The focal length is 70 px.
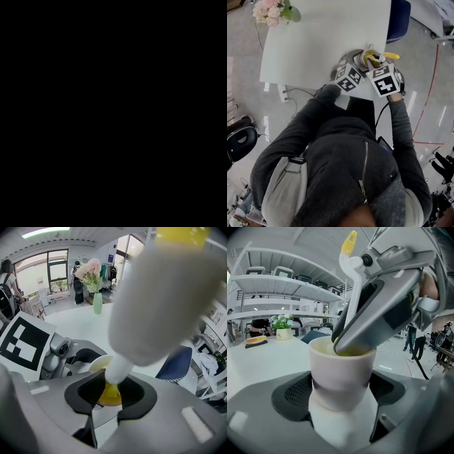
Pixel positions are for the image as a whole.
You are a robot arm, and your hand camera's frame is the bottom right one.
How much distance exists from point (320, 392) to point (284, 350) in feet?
0.946

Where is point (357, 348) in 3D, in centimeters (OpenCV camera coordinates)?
(1.6, 0.8, 6.2)

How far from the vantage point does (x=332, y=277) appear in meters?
1.060

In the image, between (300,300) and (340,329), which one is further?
(300,300)

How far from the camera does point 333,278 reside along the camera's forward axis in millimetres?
1094

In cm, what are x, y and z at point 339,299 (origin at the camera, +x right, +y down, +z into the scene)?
(-3.0, -92.0, 135.6)

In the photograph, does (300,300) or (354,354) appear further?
(300,300)

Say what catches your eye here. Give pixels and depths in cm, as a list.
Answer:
- cup (342, 373): 4.9 cm

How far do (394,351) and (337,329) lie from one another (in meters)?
2.882

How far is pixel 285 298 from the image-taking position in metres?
3.924

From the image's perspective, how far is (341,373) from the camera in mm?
49

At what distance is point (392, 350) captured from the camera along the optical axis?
2.138m

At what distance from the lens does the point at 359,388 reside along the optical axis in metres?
0.058

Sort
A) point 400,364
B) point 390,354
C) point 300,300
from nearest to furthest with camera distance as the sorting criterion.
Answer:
point 400,364
point 390,354
point 300,300

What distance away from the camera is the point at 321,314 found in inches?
41.50

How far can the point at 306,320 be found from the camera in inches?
157.09

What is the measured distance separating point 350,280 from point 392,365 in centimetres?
327.8

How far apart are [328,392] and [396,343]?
418.6cm
